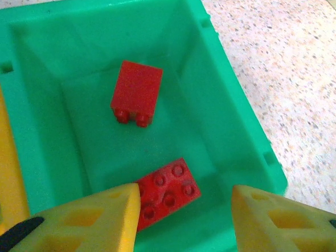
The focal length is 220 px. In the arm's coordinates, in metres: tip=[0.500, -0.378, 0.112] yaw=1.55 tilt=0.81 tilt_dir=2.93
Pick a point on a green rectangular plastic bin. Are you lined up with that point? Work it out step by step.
Green rectangular plastic bin: pixel (239, 109)
Going straight down, the gripper lands at: (166, 192)
Error right in the image: about 0.035 m
Error up in the image: about 0.047 m
Image right, in the arm's axes = (cos(yaw), sin(yaw)) = (cos(1.55), sin(1.55)) = (0.021, 1.000)
Image up, in the arm's axes = (-sin(yaw), cos(yaw)) = (-1.000, 0.021)
Move = error right * image right + error up * image up = 0.035 * (0.021, 1.000) + 0.047 * (-1.000, 0.021) = (-0.046, 0.036) m
Goal = tip + move = (0.500, -0.378) + (-0.046, 0.036) = (0.454, -0.342) m
Length of the move = sqrt((-0.046)^2 + 0.036^2) = 0.058 m
Lined up (within 0.02 m)? 0.058 >= 0.02, so no
